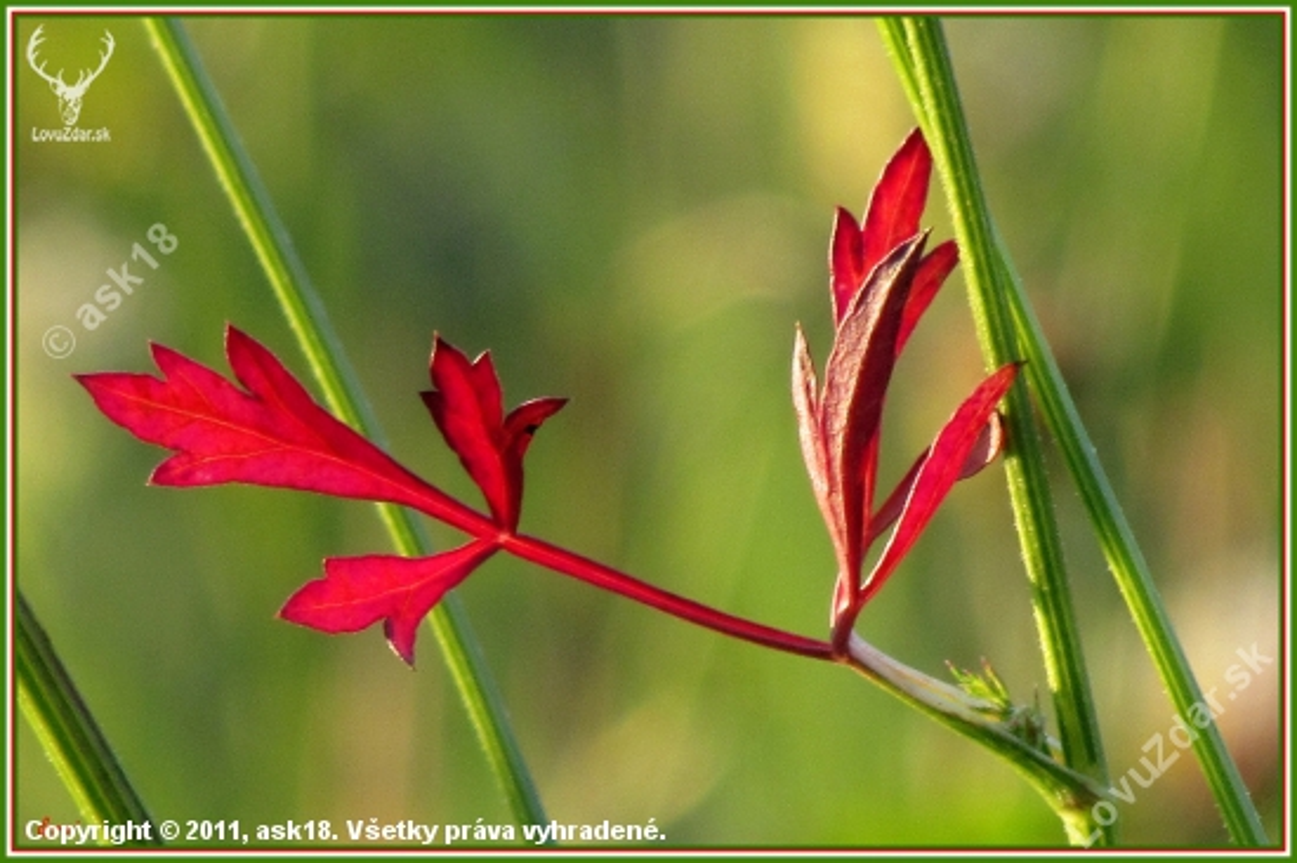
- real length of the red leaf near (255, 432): 3.2 cm
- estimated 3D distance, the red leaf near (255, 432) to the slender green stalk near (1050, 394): 5.9 cm
